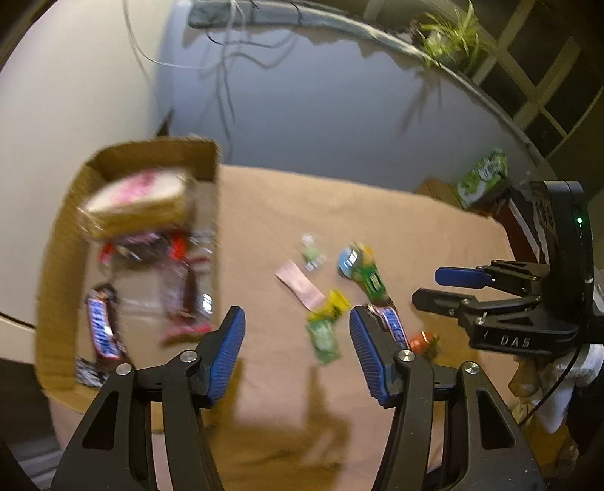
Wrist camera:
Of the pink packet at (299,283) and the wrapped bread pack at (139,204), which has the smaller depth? the wrapped bread pack
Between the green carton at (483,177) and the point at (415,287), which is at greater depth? the green carton at (483,177)
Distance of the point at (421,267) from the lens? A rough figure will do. 27 centimetres
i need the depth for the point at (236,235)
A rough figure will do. 23 centimetres
